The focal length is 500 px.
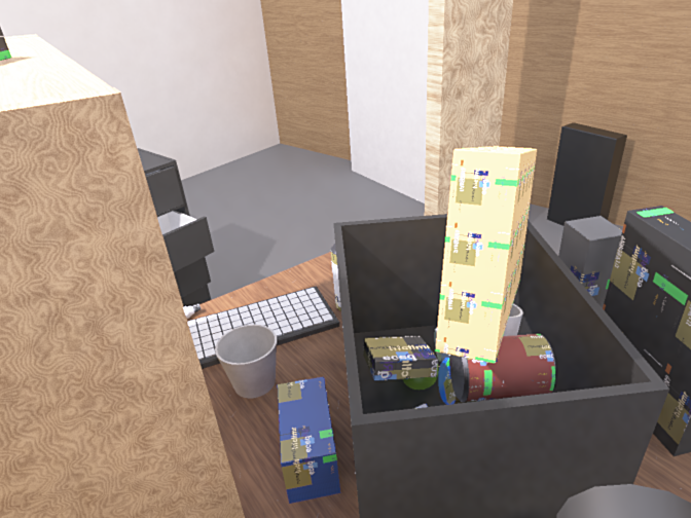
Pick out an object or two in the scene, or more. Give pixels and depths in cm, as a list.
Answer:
- box (399, 358): 65.9 cm
- cup (248, 349): 81.4 cm

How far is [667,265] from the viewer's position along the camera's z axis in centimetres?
58.9

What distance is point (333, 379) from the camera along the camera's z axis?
0.798m

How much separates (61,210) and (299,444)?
390 mm

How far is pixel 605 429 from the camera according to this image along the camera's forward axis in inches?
18.55

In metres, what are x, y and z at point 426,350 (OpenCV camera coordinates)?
(0.112, 0.128, 0.683)

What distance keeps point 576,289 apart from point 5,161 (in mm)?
569

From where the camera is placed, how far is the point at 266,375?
76.2cm

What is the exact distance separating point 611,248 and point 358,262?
39.3cm

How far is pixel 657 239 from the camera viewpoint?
0.599 meters

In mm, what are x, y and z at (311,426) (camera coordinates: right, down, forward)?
(-42, 208, 623)

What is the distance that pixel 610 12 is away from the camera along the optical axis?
2.288 metres

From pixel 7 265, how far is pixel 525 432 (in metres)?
0.440

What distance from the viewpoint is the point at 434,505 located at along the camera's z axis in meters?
0.514

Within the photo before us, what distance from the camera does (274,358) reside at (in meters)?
0.763

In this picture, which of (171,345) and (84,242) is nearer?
(84,242)
